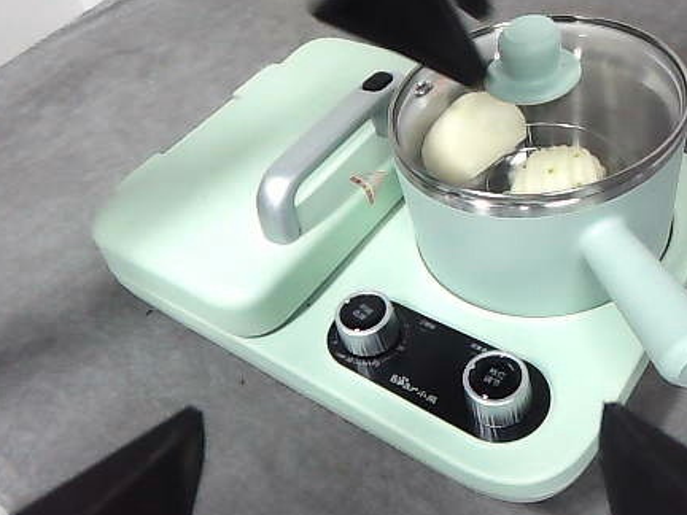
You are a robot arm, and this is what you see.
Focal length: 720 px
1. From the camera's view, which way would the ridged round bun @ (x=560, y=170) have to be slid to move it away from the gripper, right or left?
Right.
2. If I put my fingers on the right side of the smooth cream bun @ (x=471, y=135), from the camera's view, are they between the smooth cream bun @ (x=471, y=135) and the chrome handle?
No.
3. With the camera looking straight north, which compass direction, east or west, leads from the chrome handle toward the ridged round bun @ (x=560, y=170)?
East.
